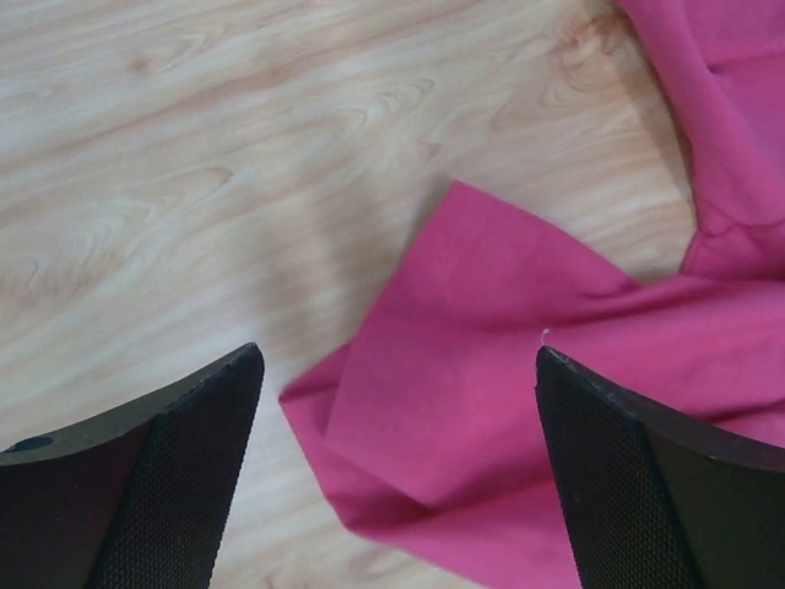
[request] Figure out the distance from the fingertips to the cloth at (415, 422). Use inches. Format: JSON
[reply] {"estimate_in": 2.3}
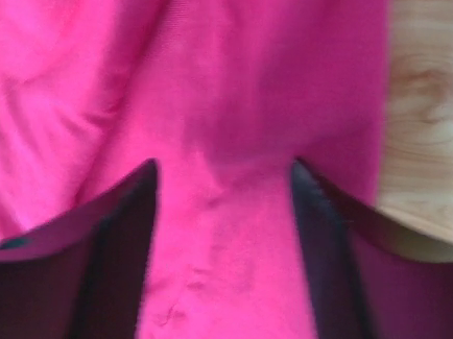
[request] Figure out the distance from the fingertips to the cloth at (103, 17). Use inches. Format: JSON
[reply] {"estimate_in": 2.8}
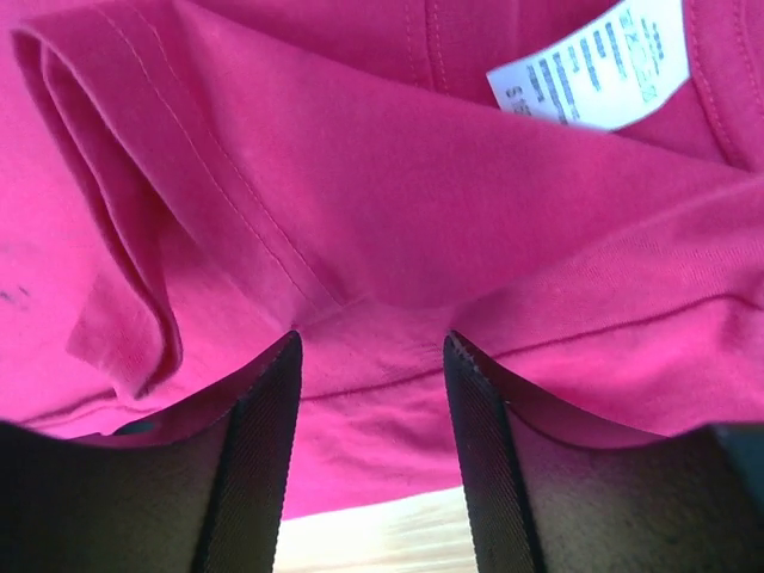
[request] Figure out the distance from the fingertips to the white tag. Use inches. Format: JSON
[reply] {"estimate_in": 3.8}
